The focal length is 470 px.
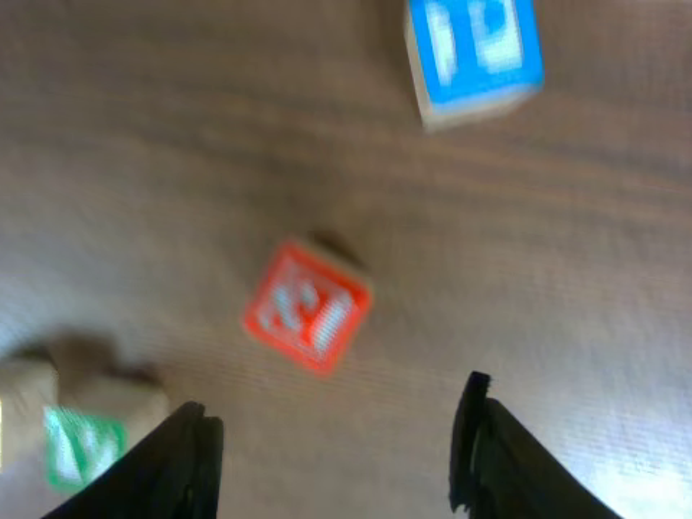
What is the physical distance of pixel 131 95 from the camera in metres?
0.169

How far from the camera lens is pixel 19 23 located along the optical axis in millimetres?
169

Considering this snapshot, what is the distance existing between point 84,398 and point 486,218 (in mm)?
158

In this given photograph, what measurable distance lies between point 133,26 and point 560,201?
16.4 cm

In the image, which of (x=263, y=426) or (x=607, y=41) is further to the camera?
(x=263, y=426)

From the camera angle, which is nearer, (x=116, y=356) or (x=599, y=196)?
(x=599, y=196)

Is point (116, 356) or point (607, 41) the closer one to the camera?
point (607, 41)

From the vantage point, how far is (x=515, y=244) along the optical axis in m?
0.164

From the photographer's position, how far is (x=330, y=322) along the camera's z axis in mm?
150

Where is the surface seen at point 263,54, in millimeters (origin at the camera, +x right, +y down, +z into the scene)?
(-30, -73, 163)

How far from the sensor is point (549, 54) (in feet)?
0.512

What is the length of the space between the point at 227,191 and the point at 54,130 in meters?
0.074

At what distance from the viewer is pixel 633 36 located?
0.153 m

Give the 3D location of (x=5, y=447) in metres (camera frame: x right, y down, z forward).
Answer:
(-0.123, 0.068, 0.159)

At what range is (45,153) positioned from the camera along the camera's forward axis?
0.174 meters

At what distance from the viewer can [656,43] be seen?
15.3 cm

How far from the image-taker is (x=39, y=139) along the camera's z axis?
0.570 ft

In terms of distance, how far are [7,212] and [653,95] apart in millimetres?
238

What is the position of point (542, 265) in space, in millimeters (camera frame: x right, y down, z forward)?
(66, 2, 164)

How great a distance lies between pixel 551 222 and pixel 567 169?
0.059ft

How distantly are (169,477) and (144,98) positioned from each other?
149 millimetres
